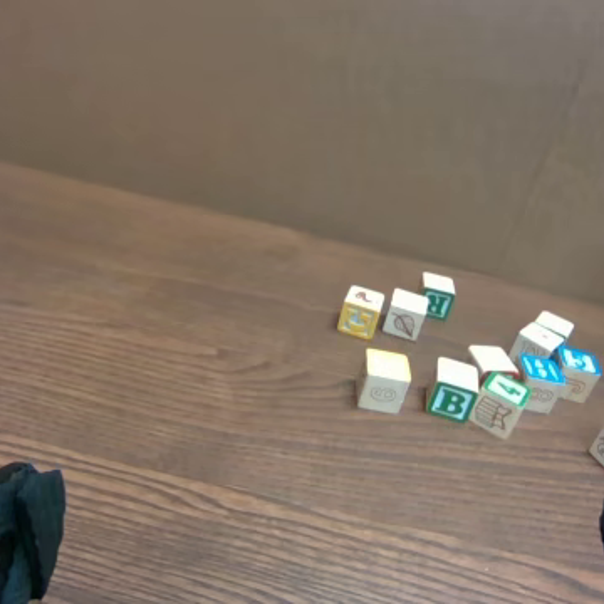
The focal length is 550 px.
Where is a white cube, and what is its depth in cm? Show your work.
Pixel: (383, 385)
Edge pixels: (378, 409), (389, 353)
Size in the image = √((389 - 378)² + (409 - 353)²) = 57 px
Real size ≈ 4.0 cm
Distance = focal length × real size / size in the image = 550 × 4.0 / 57 = 38.6 cm
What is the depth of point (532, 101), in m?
0.541
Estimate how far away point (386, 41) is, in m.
0.539
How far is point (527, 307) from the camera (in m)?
0.578
